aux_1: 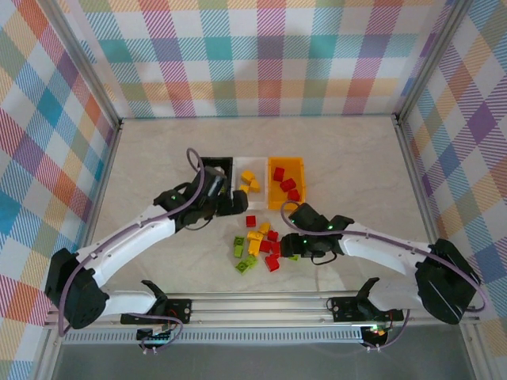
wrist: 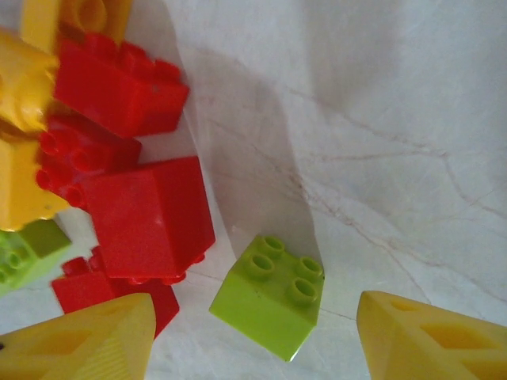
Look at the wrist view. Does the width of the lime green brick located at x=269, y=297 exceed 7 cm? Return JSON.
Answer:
{"value": false}
